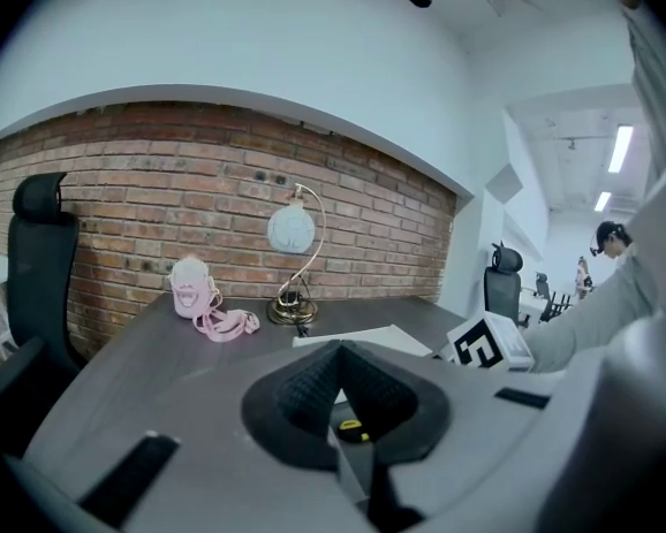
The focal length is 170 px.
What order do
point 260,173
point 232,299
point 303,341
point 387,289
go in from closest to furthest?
point 303,341 → point 260,173 → point 232,299 → point 387,289

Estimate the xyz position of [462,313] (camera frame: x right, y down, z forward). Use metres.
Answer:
(0.797, 0.306, 0.907)

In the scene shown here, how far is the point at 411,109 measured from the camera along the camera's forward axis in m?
0.545

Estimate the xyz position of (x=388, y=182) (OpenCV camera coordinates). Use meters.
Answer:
(0.261, -0.395, 0.736)

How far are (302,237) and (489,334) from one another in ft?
1.370

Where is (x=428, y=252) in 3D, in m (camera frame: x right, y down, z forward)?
(0.556, -0.076, 0.932)

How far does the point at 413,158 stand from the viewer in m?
0.629

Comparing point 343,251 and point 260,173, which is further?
point 343,251

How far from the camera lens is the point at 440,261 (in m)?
1.000

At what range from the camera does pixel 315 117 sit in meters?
0.473

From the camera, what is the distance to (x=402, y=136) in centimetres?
55.8

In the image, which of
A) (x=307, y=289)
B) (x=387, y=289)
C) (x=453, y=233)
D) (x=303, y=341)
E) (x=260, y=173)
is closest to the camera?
(x=303, y=341)

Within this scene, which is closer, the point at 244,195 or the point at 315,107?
the point at 315,107

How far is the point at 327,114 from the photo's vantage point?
0.449m

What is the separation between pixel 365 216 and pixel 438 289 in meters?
0.747

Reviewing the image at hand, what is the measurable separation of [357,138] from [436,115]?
487 millimetres

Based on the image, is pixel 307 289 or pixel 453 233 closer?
pixel 307 289

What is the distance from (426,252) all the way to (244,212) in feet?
3.074

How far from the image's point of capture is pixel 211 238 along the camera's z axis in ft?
1.729

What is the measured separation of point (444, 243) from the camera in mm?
980

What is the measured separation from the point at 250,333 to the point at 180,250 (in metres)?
0.390

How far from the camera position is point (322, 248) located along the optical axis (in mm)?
685

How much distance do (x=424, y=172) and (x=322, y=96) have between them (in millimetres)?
589
